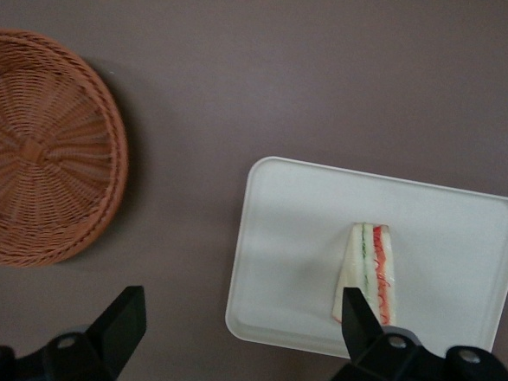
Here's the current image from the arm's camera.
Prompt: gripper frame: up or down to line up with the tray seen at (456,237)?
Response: down

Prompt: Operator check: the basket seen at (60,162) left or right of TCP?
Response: left

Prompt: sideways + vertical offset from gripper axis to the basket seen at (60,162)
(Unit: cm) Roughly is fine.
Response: left by 27 centimeters, then up by 3 centimeters

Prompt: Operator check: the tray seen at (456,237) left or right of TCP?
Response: right

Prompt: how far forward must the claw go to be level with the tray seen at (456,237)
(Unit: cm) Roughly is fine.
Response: around 28 centimeters

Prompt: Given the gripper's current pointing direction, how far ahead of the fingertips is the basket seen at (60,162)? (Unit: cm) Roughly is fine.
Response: around 30 centimeters

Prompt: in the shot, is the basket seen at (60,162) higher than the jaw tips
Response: yes

